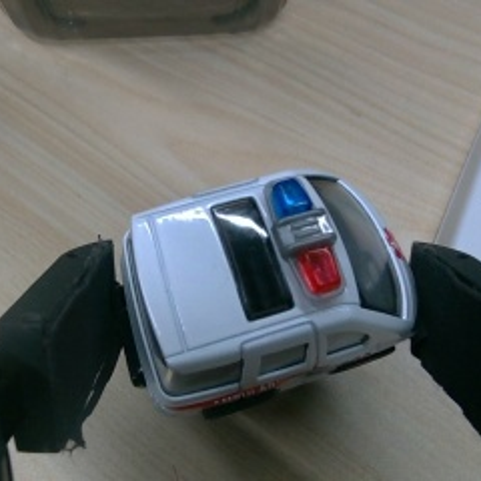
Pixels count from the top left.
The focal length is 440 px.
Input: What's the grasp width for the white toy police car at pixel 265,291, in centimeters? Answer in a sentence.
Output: The white toy police car at pixel 265,291 has a width of 5.2 centimeters.
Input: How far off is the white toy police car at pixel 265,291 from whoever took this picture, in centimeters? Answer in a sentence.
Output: The distance from the camera to the white toy police car at pixel 265,291 is 7.3 centimeters.
